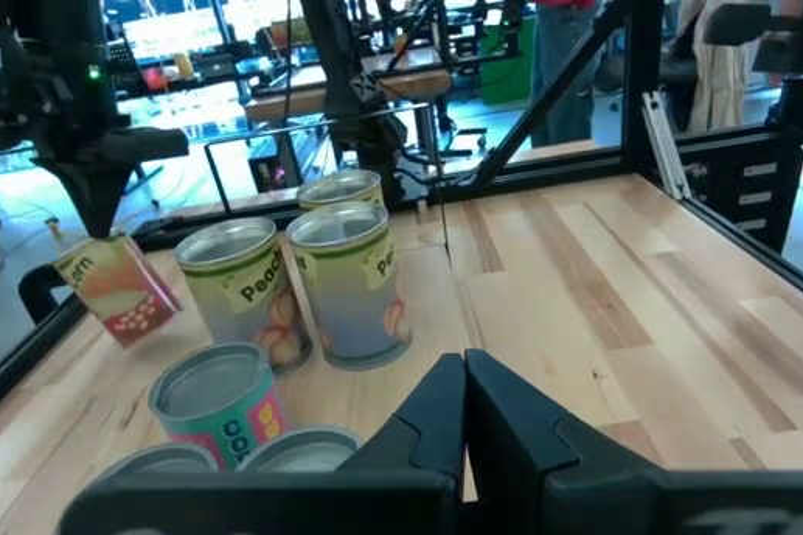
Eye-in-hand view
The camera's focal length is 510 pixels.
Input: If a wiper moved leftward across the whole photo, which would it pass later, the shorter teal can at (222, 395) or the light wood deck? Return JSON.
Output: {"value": "the shorter teal can"}
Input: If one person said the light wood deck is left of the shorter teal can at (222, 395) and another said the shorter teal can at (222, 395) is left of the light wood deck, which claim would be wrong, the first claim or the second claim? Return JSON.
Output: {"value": "the first claim"}
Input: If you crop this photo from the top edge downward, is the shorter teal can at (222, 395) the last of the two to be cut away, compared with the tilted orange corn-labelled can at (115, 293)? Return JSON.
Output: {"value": "yes"}
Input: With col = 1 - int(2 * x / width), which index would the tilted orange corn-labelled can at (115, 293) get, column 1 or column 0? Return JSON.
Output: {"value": "column 1"}
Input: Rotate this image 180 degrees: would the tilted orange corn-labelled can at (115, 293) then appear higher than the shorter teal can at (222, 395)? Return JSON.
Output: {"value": "no"}
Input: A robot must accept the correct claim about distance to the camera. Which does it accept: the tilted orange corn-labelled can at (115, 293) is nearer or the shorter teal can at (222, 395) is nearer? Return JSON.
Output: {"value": "the shorter teal can is nearer"}
